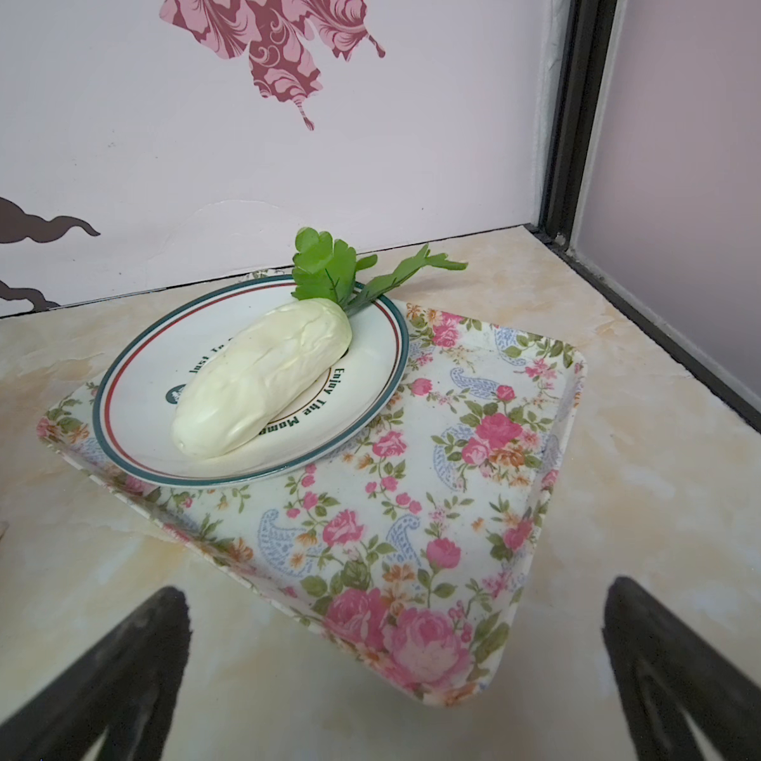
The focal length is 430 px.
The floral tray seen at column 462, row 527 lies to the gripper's right.
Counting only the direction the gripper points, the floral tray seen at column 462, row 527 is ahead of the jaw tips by 95mm.
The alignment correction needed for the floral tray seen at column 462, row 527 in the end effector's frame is 32mm to the right and 75mm down.
